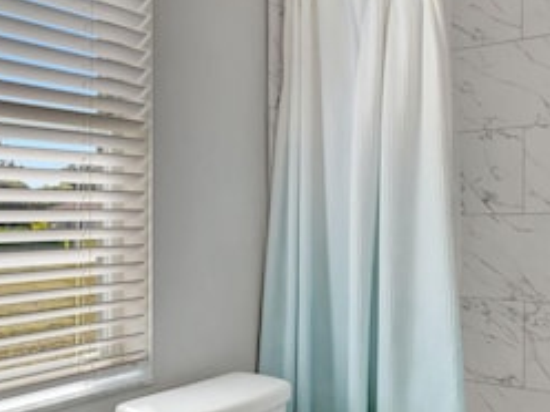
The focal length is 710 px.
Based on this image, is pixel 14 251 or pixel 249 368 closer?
pixel 14 251

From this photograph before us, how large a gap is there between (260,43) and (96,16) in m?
0.57

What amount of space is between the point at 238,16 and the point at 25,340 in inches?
41.5

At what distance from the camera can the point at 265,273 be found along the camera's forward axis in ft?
6.91

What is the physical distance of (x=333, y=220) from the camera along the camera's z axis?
2.03 metres

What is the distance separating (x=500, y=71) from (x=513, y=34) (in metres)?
0.14

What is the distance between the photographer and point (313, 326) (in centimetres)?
204

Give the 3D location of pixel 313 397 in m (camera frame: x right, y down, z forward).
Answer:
(0.12, 0.56, 2.06)

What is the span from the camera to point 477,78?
255 centimetres

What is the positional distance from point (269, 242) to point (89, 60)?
2.42ft

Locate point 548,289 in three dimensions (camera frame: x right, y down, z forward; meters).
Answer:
(0.94, 0.28, 2.36)

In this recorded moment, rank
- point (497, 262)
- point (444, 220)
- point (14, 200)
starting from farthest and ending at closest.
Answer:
point (497, 262)
point (444, 220)
point (14, 200)

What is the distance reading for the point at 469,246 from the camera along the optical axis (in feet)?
8.38

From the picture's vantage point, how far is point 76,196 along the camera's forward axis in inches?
64.9

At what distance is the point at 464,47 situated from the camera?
2.58 meters

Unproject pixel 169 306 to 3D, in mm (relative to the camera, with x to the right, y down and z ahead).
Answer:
(-267, 260, 1840)

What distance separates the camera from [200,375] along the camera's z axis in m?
1.92

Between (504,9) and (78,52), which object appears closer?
(78,52)

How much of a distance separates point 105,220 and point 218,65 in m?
0.56

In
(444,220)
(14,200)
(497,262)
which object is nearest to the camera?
(14,200)

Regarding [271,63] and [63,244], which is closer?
[63,244]

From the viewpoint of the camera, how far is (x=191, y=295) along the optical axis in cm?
190

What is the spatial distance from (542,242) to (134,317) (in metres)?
1.41
